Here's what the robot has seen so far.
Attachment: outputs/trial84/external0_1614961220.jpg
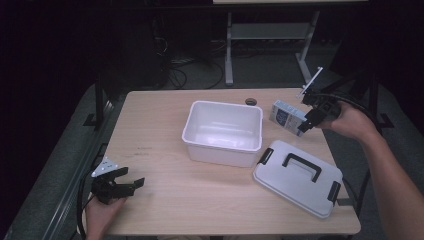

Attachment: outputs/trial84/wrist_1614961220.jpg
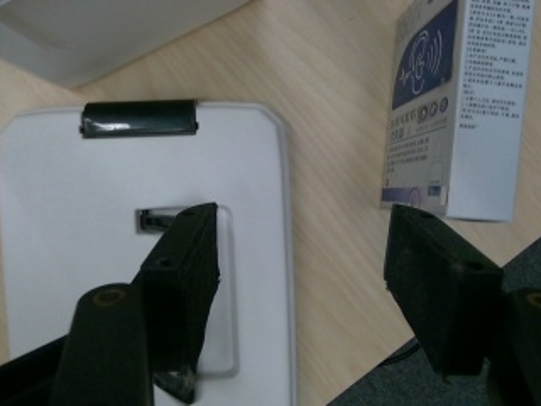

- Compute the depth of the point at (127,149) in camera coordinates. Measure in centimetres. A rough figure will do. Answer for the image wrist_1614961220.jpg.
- 22cm
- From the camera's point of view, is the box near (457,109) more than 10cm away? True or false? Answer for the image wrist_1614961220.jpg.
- true
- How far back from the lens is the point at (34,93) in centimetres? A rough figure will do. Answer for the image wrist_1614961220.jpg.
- 24cm
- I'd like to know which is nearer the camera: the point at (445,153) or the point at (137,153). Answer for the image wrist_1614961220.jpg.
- the point at (445,153)
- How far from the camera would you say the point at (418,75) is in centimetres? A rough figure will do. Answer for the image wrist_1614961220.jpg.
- 22cm
